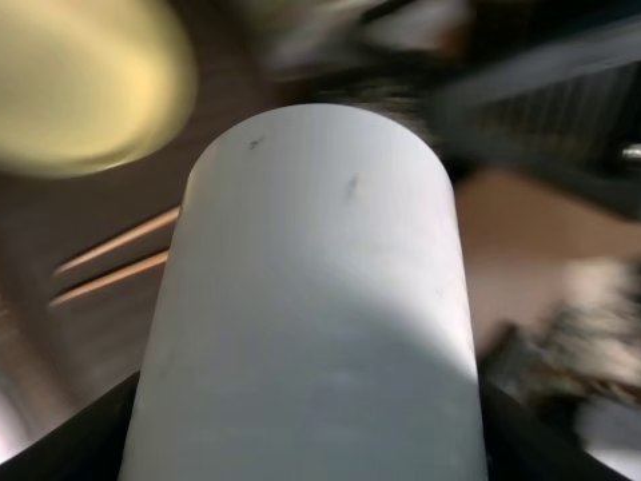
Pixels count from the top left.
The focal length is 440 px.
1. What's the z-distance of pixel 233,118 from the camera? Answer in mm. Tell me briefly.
The depth of pixel 233,118 is 409 millimetres.
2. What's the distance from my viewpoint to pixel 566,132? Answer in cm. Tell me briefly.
The camera is separated from pixel 566,132 by 12.4 centimetres.
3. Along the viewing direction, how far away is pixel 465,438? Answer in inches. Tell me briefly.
From the lens, pixel 465,438 is about 2.6 inches away.
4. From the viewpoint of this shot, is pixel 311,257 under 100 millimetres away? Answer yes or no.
Yes
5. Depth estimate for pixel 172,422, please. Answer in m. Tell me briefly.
Pixel 172,422 is at a depth of 0.061 metres.
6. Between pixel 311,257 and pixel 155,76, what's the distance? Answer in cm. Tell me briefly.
Measured point to point, pixel 311,257 and pixel 155,76 are 35.5 centimetres apart.
